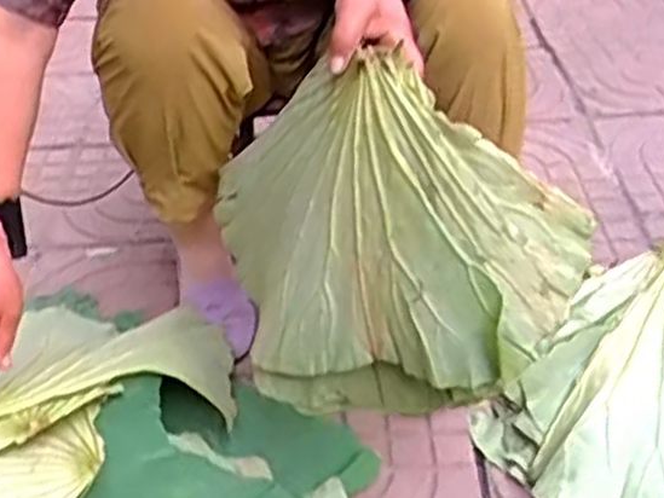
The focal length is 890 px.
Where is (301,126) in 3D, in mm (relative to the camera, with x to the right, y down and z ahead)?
(-29, -118, 859)

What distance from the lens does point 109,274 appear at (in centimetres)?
134.8

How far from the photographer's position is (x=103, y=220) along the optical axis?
144.2 centimetres

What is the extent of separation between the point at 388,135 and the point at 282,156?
17.4 centimetres

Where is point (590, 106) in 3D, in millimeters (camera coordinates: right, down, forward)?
(518, -285, 1807)

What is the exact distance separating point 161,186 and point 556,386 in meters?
0.501

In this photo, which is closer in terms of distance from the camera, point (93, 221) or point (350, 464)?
point (350, 464)

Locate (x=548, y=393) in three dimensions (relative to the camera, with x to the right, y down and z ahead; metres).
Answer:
(0.241, 0.161, 1.002)

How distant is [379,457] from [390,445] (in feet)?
0.063

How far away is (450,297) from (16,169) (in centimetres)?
48.3

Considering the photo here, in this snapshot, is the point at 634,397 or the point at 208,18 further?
the point at 634,397

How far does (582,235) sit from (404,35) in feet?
0.769

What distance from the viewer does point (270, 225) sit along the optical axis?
88.5cm

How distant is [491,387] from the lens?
28.86 inches

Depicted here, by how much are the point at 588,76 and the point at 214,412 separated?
1.246 meters

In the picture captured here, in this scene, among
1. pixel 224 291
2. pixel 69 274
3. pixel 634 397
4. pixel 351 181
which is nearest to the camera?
pixel 351 181

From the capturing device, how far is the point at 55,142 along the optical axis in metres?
1.623

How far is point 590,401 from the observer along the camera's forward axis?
979 millimetres

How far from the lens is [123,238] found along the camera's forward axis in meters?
1.422

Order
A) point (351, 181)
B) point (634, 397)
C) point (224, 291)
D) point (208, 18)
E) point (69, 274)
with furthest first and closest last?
point (69, 274)
point (224, 291)
point (634, 397)
point (208, 18)
point (351, 181)

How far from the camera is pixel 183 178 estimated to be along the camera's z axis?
1.028m

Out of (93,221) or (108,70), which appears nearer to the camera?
(108,70)

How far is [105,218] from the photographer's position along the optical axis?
1.443 m
